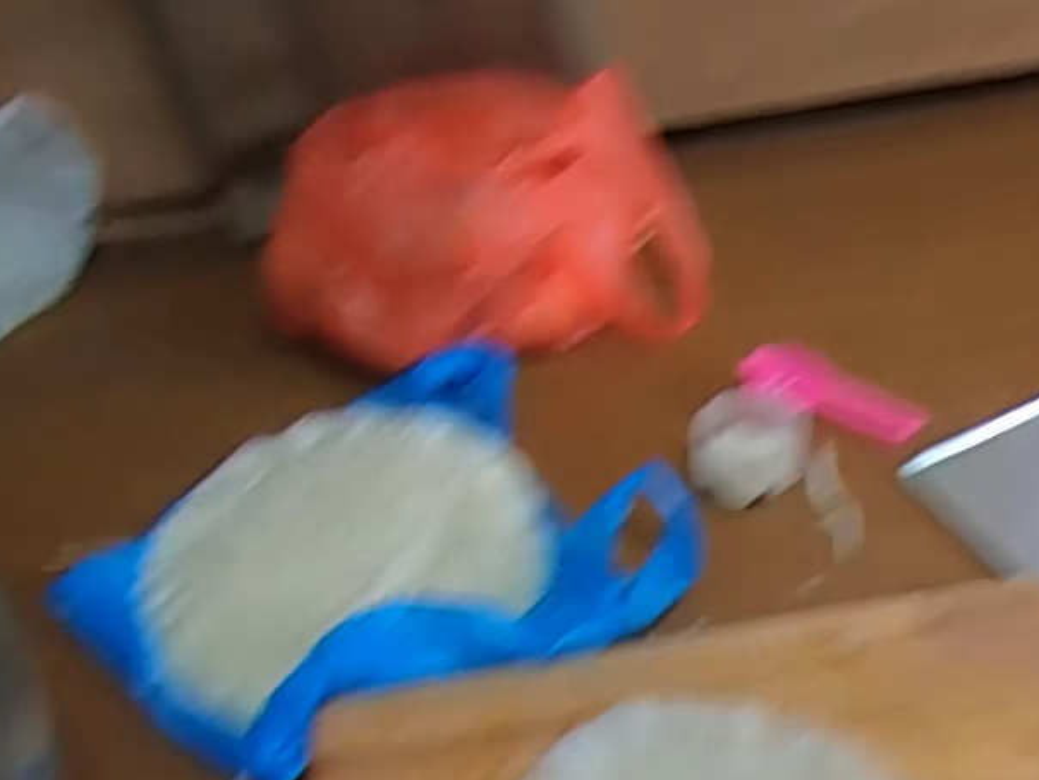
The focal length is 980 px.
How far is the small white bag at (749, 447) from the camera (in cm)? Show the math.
Endpoints: (686, 447), (809, 447)
Real span ≈ 6.9 cm
Span in pixels = 809 - 686 = 123 px
Depth = focal length × real span / span in pixels = 980 × 6.9 / 123 = 55.0 cm
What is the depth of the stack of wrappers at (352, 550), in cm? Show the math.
Endpoints: (147, 632), (534, 469)
Real span ≈ 23.3 cm
Span in pixels = √((534 - 147)² + (632 - 469)²) = 420 px
Depth = focal length × real span / span in pixels = 980 × 23.3 / 420 = 54.4 cm
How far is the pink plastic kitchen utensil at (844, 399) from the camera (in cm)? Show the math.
Endpoints: (744, 356), (919, 431)
Real span ≈ 11.4 cm
Span in pixels = √((919 - 744)² + (431 - 356)²) = 190 px
Depth = focal length × real span / span in pixels = 980 × 11.4 / 190 = 58.8 cm
